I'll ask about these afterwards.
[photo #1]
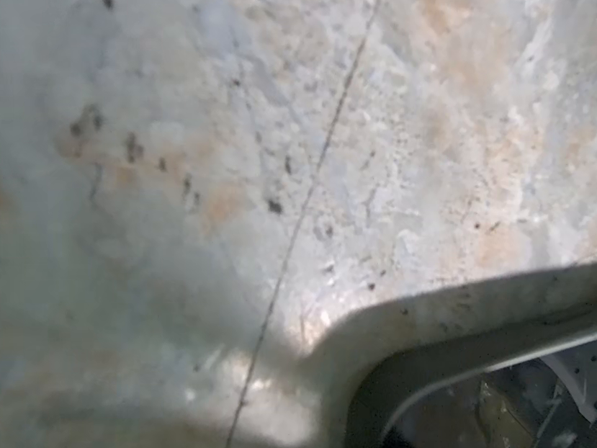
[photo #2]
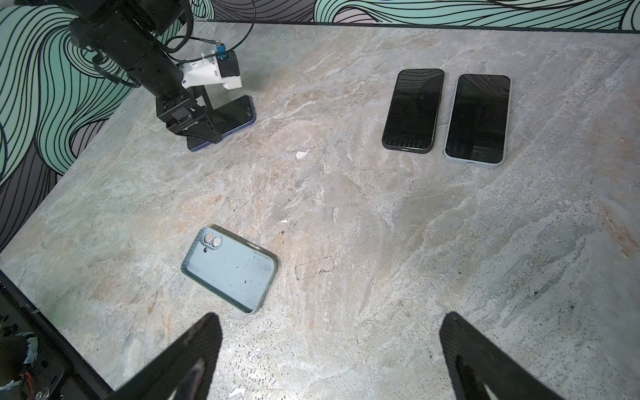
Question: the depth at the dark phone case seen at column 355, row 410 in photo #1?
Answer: Estimated at 94 mm.

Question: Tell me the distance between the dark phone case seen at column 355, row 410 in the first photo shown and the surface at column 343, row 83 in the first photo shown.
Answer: ~58 mm

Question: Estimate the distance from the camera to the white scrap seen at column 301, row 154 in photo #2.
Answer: Its depth is about 387 mm.

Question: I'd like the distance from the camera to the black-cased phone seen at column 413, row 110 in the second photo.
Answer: It's roughly 356 mm from the lens.

